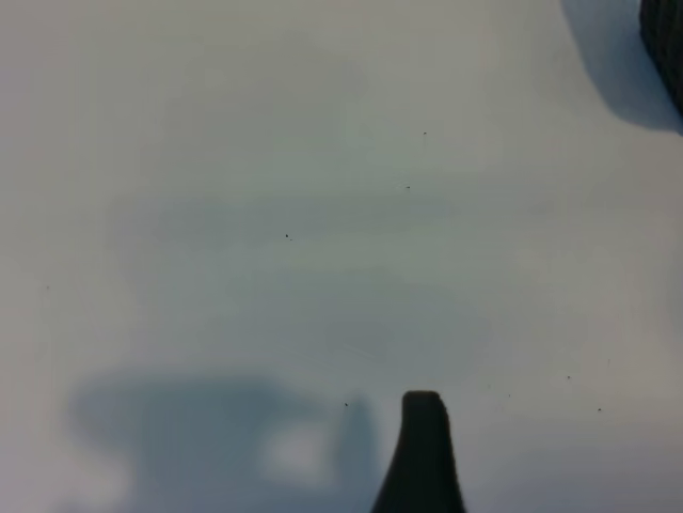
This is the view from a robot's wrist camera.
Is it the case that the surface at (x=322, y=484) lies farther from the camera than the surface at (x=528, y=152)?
Nope.
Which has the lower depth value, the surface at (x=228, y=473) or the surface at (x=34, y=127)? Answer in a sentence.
Measured from the camera, the closer of the surface at (x=228, y=473) and the surface at (x=34, y=127) is the surface at (x=228, y=473).
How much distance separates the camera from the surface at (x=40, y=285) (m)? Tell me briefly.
The depth at the surface at (x=40, y=285) is 0.319 metres.
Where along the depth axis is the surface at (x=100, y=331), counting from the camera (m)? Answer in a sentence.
Measured from the camera, the surface at (x=100, y=331) is 0.308 metres away.
